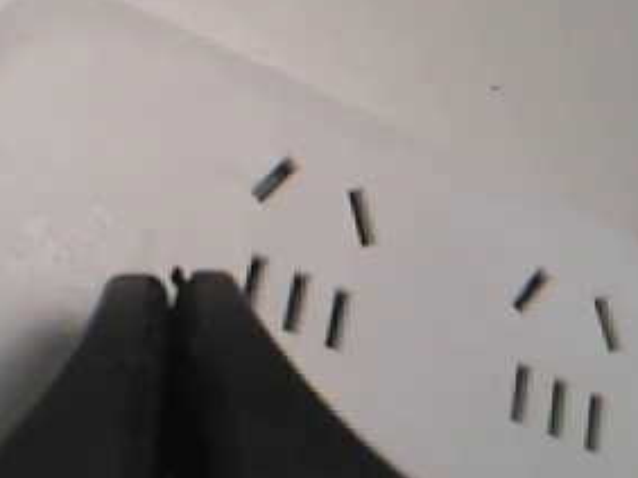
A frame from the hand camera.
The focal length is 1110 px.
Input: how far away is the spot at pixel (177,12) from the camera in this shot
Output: 179 mm
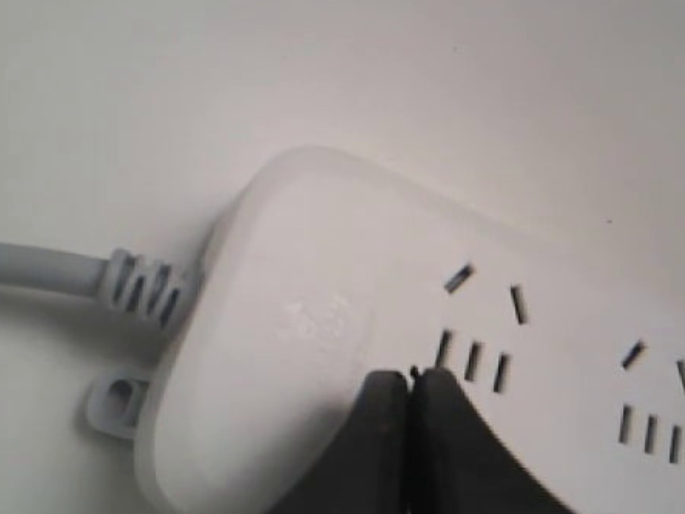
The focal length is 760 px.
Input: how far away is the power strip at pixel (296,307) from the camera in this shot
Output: 139 mm
